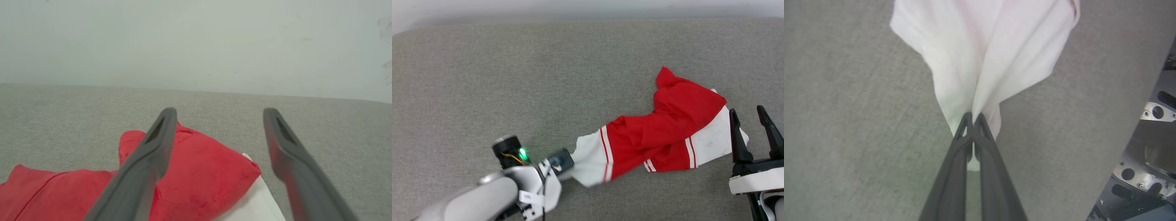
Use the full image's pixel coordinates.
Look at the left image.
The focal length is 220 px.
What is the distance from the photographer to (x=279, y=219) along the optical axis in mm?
198

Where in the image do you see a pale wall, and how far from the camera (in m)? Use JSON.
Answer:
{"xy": [219, 9], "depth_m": 0.492}

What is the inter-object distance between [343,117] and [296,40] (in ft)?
0.77

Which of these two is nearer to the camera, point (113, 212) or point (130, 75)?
point (113, 212)

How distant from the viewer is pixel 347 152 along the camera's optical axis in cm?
26.3

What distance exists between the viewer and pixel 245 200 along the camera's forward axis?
0.22 metres

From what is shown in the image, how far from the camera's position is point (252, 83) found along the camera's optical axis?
0.57 meters

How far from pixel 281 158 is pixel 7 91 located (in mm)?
602

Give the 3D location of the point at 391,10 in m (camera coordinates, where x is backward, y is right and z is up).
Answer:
(-0.408, 0.416, 0.213)

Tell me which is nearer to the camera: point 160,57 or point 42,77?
point 160,57

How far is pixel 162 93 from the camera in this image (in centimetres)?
43.5

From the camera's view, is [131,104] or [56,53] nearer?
[131,104]

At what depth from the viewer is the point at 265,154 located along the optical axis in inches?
10.42

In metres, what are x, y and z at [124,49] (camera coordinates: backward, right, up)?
(-0.599, -0.191, 0.163)

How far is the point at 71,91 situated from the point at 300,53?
1.687 feet

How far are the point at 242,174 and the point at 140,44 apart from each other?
482 mm

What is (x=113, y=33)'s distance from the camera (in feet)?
1.91

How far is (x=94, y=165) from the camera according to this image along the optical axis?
270 millimetres
